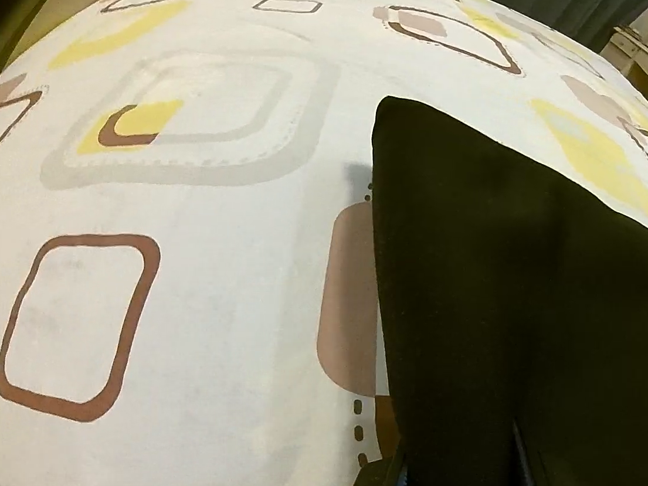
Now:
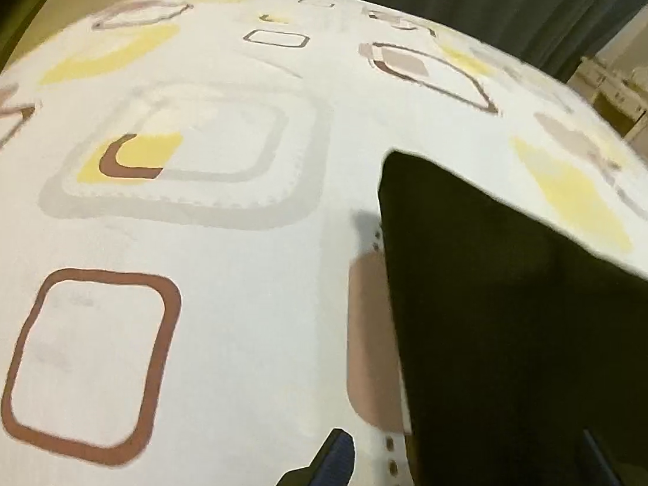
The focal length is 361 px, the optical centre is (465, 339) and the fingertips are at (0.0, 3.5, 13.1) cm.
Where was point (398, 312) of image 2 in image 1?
[381, 263]
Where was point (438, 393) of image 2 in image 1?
[412, 353]
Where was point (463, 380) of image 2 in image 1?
[443, 340]
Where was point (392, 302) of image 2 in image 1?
[376, 254]
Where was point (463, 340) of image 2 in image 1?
[447, 296]
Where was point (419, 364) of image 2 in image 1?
[394, 320]
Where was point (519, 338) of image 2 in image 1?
[513, 297]
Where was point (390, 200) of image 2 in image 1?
[381, 144]
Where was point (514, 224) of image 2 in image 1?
[517, 168]
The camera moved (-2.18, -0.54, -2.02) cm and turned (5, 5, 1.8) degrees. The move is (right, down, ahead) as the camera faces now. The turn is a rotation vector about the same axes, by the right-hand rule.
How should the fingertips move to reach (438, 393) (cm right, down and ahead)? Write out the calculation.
Same point in image 1: (412, 353)
Lens distortion: small
Corrected for the turn = (412, 353) rotated by (-5, -5, -1.8) degrees = (380, 387)
Shift in x = 380 - 438 = -58 px
Pixels from centre = 380 - 465 = -85 px
Depth = (focal length * move right - pixels from centre * move ahead) / shift = (361 * (-2.18) - (-85) * (-2.02)) / (-58) = (-786.98 - 171.7) / (-58) = -958.68 / (-58) = 16.5 cm
Right of the camera = (x - centre x) * depth / focal length = (438 - 465) * 16.5 / 361 = -1.2 cm
Down from the camera = (y - centre y) * depth / focal length = (393 - 339) * 16.5 / 361 = 2.5 cm
Offset = (right, down, depth) - fingertips = (-1.2, 2.5, 16.5) - (0.0, 3.5, 13.1) = (-1.2, -1.0, 3.4) cm
Would the fingertips close on that exact spot? no
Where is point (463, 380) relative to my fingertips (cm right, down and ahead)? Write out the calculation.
Same point in image 1: (443, 340)
Lens distortion: small
Corrected for the turn = (443, 340) rotated by (-5, -5, -1.8) degrees = (411, 373)
Shift in x = 411 - 463 = -52 px
Pixels from centre = 411 - 465 = -54 px
Depth = (focal length * move right - pixels from centre * move ahead) / shift = (361 * (-2.18) - (-54) * (-2.02)) / (-52) = (-786.98 - 109.08) / (-52) = -896.06 / (-52) = 17.2 cm
Right of the camera = (x - centre x) * depth / focal length = (463 - 465) * 17.2 / 361 = -0.1 cm
Down from the camera = (y - centre y) * depth / focal length = (380 - 339) * 17.2 / 361 = 2.0 cm
Offset = (right, down, depth) - fingertips = (-0.1, 2.0, 17.2) - (0.0, 3.5, 13.1) = (-0.1, -1.5, 4.1) cm
Would the fingertips close on that exact spot? no
